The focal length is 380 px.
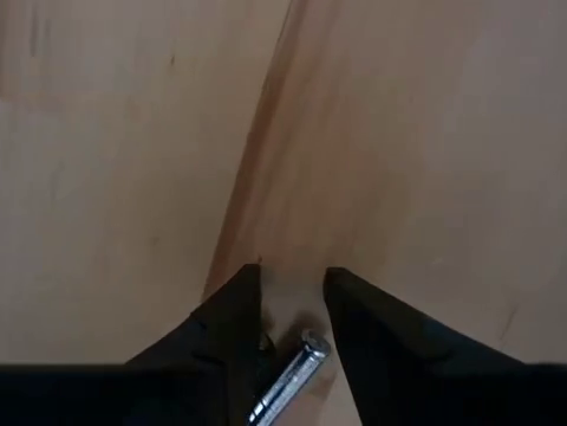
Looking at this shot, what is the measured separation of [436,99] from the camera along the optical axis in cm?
9.6

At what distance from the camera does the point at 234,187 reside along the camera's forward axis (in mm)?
98

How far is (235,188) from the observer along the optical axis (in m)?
0.099

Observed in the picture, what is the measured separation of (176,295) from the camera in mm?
106

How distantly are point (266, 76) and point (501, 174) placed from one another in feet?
0.215

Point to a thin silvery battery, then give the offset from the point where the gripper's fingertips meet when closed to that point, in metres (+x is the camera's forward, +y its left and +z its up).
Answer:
[287,376], offset (0.000, 0.002, -0.027)

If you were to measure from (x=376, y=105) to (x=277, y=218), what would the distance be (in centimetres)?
3.7

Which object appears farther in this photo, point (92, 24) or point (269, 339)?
point (269, 339)

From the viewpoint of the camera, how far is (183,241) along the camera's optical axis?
102 millimetres

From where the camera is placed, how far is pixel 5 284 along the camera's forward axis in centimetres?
10.1

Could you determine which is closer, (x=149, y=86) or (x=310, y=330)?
(x=149, y=86)

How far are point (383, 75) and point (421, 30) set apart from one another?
0.042 ft

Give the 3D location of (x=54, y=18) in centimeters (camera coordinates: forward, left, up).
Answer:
(8.4, 5.3, 4.5)

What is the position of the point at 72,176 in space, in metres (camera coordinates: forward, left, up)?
(0.095, 0.054, 0.009)

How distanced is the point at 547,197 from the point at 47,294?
13.9cm

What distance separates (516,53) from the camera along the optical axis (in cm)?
9.4

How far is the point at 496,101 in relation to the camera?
9.7cm
